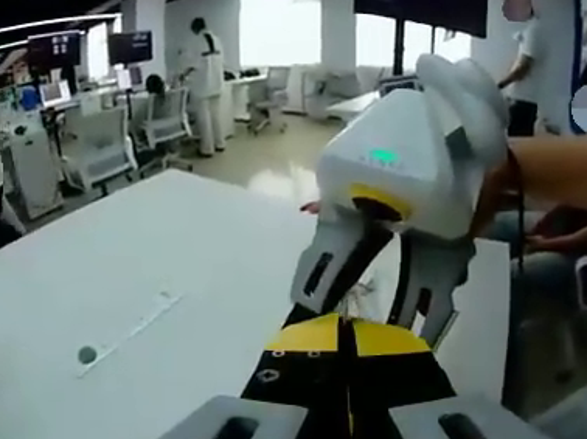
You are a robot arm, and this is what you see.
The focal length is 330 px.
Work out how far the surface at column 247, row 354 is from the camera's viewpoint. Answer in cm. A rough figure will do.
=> 49 centimeters
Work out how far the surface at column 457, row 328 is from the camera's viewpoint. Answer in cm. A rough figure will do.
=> 49 centimeters
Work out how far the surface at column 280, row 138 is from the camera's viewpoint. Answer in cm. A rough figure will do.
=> 427 centimeters
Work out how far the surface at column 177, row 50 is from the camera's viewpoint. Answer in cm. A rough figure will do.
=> 580 centimeters
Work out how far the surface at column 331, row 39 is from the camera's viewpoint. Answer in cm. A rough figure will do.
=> 442 centimeters
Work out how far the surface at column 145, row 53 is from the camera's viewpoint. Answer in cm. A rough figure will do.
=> 312 centimeters
